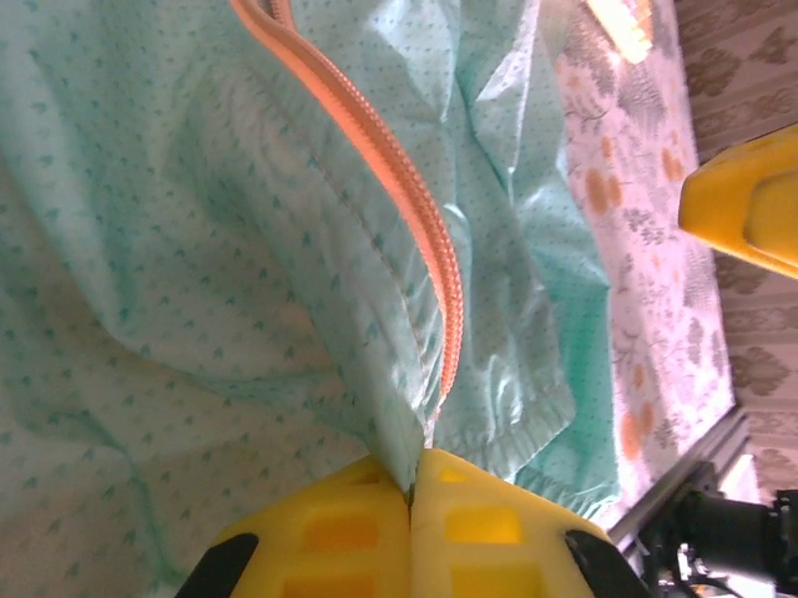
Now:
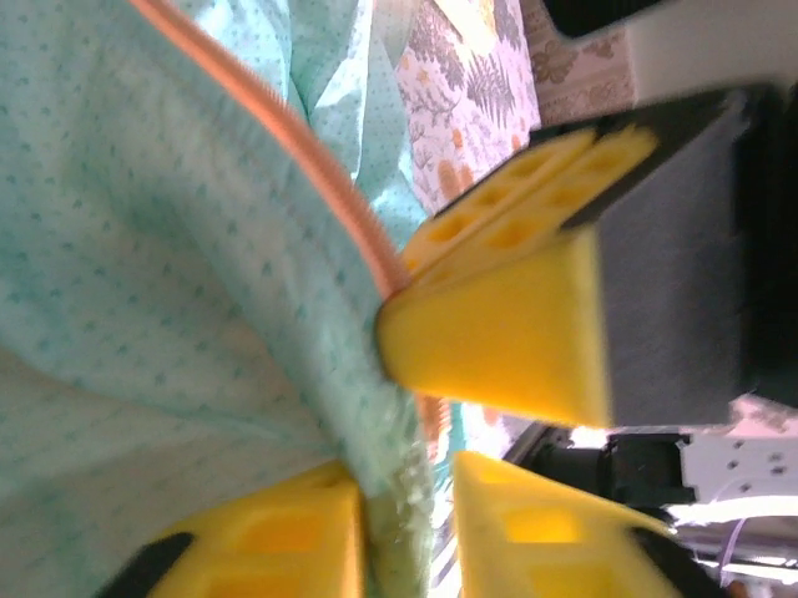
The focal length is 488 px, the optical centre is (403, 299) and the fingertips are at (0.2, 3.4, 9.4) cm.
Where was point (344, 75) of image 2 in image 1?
[508, 68]
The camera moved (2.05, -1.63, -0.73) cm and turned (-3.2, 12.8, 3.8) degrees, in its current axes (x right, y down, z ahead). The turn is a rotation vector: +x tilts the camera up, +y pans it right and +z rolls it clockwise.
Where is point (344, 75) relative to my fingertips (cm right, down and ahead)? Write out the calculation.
Match in image 1: (508, 68)
Lens distortion: small
Corrected for the turn = (508, 68) rotated by (3.2, -12.8, -3.8) degrees = (382, 36)
Shift in y = 36 - 75 = -39 px
Pixels from centre = 36 - 299 = -263 px
Depth = (focal length × move down - pixels from centre × move ahead) / shift = (488 × (-1.63) - (-263) × (-0.73)) / (-39) = (-795.44 - 191.99) / (-39) = -987.43 / (-39) = 25.3 cm
Right of the camera ≈ -3.1 cm
Down from the camera ≈ -11.8 cm
Offset = (right, down, depth) - fingertips = (-3.1, -11.8, 25.3) - (0.2, 3.4, 9.4) = (-3.3, -15.2, 15.9) cm
Between the fingers? no
